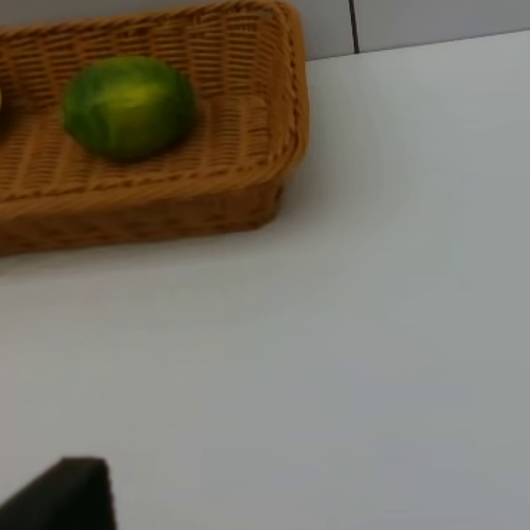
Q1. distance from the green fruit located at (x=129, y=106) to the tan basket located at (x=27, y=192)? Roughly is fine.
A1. About 9 cm apart.

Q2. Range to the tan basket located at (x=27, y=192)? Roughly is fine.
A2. 50 cm from the camera.

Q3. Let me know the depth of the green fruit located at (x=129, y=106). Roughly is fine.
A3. The green fruit located at (x=129, y=106) sits about 55 cm away.

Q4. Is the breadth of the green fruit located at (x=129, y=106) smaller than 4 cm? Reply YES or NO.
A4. NO

